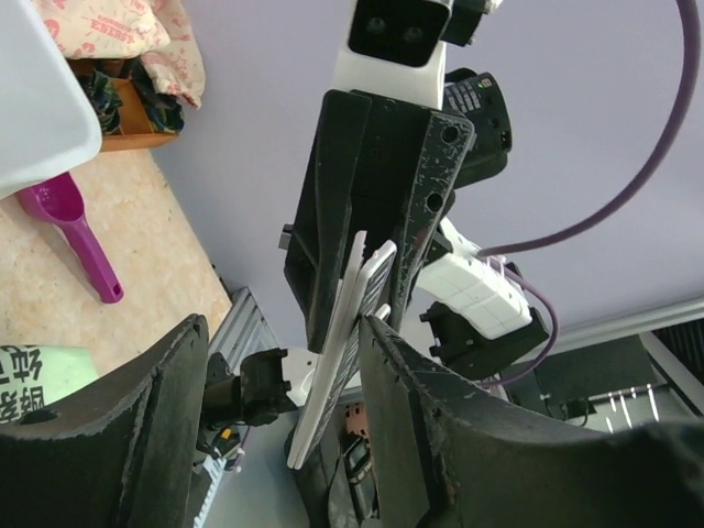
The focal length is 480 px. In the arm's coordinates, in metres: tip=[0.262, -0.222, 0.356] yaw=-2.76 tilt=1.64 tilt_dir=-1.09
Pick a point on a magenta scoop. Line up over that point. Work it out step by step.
Magenta scoop: at (78, 226)
Spot straight below the gripper: left of the image
Error right in the image ~ 0.060 m
Error up in the image ~ 0.318 m
Image right, in the arm's axes = (cos(yaw), sin(yaw)) = (cos(-2.76), sin(-2.76)) = (-0.928, -0.372)
Image up, in the arm's axes = (-sin(yaw), cos(yaw)) = (0.372, -0.928)
Move = error right * image right + error up * image up = 0.060 * (-0.928, -0.372) + 0.318 * (0.372, -0.928) = (0.063, -0.317) m
Target = tip + move = (0.262, -0.222) + (0.063, -0.317) = (0.325, -0.539) m
Distance to move = sqrt(0.063**2 + (-0.317)**2) = 0.323 m
Lined up before the move (within 0.02 m)? 0.323 >= 0.02, so no
